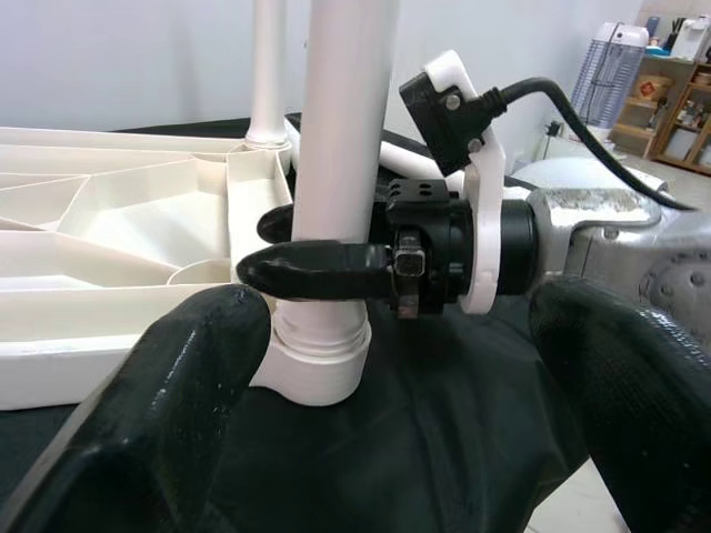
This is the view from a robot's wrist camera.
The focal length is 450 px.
Could you check if point (x=667, y=214) is closer to the camera than 30 cm? Format: JSON

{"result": true}

From the camera, how far is point (x=510, y=423), in centimetres? Format: JSON

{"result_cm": 24.3}

What's the length of the vector from the socket @ (x=317, y=365) to point (x=519, y=291), in centimetres? Format: JSON

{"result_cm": 10.5}

Does point (x=519, y=291) lie farther from the camera than point (x=691, y=248)? Format: JSON

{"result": true}

